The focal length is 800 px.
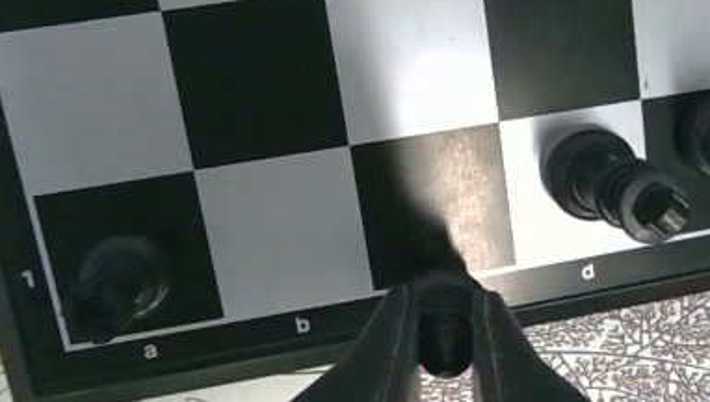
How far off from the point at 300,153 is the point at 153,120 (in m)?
0.029

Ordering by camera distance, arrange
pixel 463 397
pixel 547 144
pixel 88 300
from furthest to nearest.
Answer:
pixel 463 397
pixel 547 144
pixel 88 300

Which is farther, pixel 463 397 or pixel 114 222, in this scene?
pixel 463 397

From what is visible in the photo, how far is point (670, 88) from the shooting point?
6.54 inches

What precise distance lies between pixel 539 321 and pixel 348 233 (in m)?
0.047

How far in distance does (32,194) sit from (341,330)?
0.067m

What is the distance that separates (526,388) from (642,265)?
0.303 feet

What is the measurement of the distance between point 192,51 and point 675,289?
0.116 m

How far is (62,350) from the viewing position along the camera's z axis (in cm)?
17.3

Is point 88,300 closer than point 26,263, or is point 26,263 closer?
point 88,300

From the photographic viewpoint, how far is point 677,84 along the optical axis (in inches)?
6.53

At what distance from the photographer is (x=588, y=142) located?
162 millimetres

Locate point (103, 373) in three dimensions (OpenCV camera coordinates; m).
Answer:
(-0.052, 0.036, 0.174)

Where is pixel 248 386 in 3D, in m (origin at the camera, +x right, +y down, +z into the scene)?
(-0.024, 0.044, 0.193)

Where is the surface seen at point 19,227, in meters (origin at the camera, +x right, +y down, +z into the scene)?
(-0.066, 0.005, 0.168)

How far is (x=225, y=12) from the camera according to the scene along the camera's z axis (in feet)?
0.529

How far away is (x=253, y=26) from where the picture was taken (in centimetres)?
16.2

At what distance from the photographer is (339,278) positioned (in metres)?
0.172

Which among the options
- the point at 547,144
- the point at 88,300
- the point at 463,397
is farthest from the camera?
the point at 463,397

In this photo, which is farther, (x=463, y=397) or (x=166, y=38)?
(x=463, y=397)

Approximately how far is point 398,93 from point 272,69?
26 mm

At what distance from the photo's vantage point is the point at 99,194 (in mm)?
167

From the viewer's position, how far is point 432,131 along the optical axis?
0.546 feet
